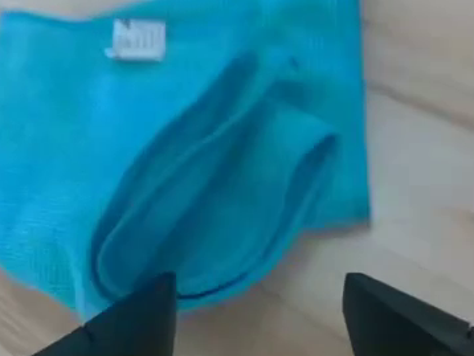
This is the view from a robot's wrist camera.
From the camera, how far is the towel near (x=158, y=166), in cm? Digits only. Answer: 13.6
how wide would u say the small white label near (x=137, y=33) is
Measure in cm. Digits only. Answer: 1.9
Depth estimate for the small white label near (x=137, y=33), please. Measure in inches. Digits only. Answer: 6.3
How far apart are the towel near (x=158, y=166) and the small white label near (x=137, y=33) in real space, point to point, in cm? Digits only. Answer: 5.8
